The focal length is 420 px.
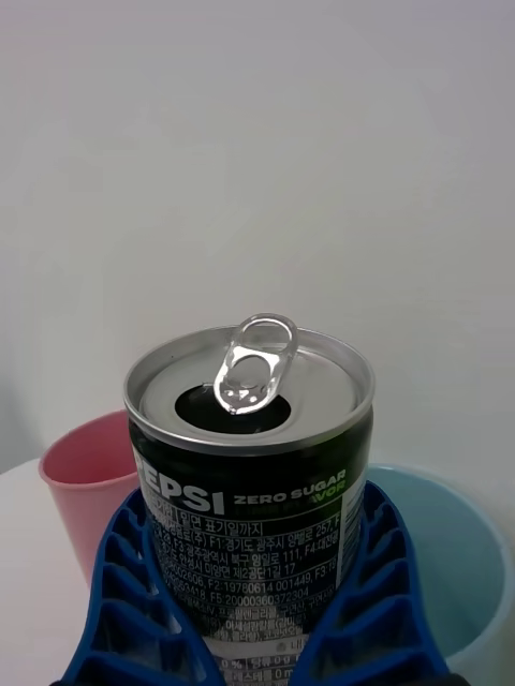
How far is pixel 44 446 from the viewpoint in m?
0.871

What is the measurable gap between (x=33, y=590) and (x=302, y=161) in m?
0.624

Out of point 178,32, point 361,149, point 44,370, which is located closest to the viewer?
point 361,149

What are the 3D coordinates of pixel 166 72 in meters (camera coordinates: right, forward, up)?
(-0.072, 0.350, 0.230)

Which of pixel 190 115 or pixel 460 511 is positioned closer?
pixel 460 511

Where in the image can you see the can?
[253, 504]

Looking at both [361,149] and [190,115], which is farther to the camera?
[190,115]

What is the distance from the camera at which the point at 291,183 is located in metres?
0.309

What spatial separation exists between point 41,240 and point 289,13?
451 millimetres

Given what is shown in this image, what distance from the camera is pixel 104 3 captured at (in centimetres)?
37.0

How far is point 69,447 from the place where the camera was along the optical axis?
0.475 metres

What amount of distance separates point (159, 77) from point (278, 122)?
13.3 centimetres

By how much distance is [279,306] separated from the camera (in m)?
0.356

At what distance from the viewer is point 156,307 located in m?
0.467

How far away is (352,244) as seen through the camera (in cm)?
29.5

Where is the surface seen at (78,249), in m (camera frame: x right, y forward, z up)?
(-0.219, 0.528, 0.122)

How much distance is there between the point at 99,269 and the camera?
51.3 centimetres

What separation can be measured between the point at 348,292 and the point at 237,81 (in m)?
0.177
